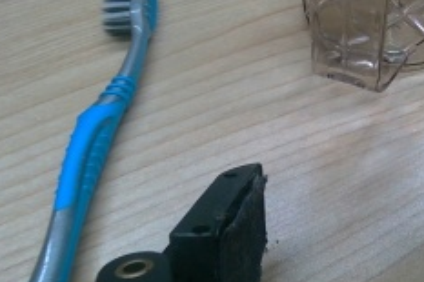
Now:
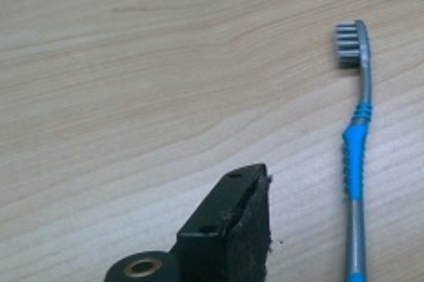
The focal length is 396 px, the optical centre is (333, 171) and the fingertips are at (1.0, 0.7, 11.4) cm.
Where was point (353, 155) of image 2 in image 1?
[75, 149]
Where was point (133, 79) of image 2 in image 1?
out of view
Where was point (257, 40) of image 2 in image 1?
[9, 11]
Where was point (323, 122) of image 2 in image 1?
[70, 109]
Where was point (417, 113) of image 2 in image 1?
[209, 91]
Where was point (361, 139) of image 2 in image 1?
[95, 126]
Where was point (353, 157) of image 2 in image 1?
[74, 151]
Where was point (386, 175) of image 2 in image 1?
[143, 174]
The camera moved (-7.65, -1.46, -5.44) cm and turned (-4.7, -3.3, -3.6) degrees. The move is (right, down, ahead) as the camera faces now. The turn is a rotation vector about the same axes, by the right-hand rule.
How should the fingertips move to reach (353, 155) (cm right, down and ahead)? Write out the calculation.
Same point in image 1: (75, 149)
Lens distortion: small
Without the rotation = (75, 149) rotated by (4.7, 3.3, 3.6) degrees = (107, 102)
Parallax in x = 107 - 353 = -246 px
Pixels from centre = 107 - 333 = -226 px
Depth = (focal length * move right - pixels from centre * move ahead) / parallax = (396 * (-7.65) - (-226) * (-5.44)) / (-246) = (-3029.4 - 1229.44) / (-246) = -4258.84 / (-246) = 17.3 cm
Right of the camera = (x - centre x) * depth / focal length = (353 - 333) * 17.3 / 396 = 0.9 cm
Down from the camera = (y - centre y) * depth / focal length = (155 - 171) * 17.3 / 396 = -0.7 cm
From the fingertips = (right, down, depth) - fingertips = (0.9, -0.7, 17.3) - (1.0, 0.7, 11.4) = (-0.1, -1.4, 5.9) cm
Would closing now pinch that exact spot? no
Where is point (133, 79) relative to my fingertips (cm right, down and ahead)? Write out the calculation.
Same point in image 1: out of view, so can't triangulate
Estimated depth ≈ 20.1 cm
Right of the camera = (x - centre x) * depth / focal length = (133 - 333) * 20.1 / 396 = -10.2 cm
Down from the camera = (y - centre y) * depth / focal length = (79 - 171) * 20.1 / 396 = -4.7 cm
From the fingertips = (right, down, depth) - fingertips = (-10.2, -4.7, 20.1) - (1.0, 0.7, 11.4) = (-11.2, -5.4, 8.7) cm
Would closing now pinch that exact spot? no
